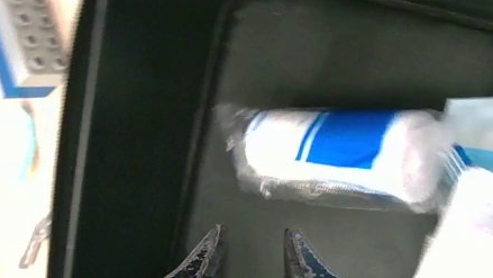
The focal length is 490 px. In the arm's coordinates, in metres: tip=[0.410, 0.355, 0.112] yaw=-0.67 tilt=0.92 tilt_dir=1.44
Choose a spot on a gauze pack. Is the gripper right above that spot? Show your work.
Gauze pack: at (332, 158)
Going straight down, the gripper lands at: (363, 198)
Error right in the image ≈ 0.005 m (as if seen from straight overhead; perspective puts the point's pixel left of the landing spot)
Error up in the image ≈ 0.022 m
Image right, in the arm's axes = (cos(yaw), sin(yaw)) = (cos(-0.67), sin(-0.67)) = (0.784, -0.621)
Image up, in the arm's axes = (-sin(yaw), cos(yaw)) = (0.621, 0.784)
Move = error right × image right + error up × image up = 0.005 × (0.784, -0.621) + 0.022 × (0.621, 0.784) = (0.018, 0.014) m
Target = tip + move = (0.410, 0.355) + (0.018, 0.014) = (0.428, 0.369) m
Length of the move = √(0.018² + 0.014²) = 0.023 m
Lined up (within 0.02 m)? 0.023 ≥ 0.02, so no
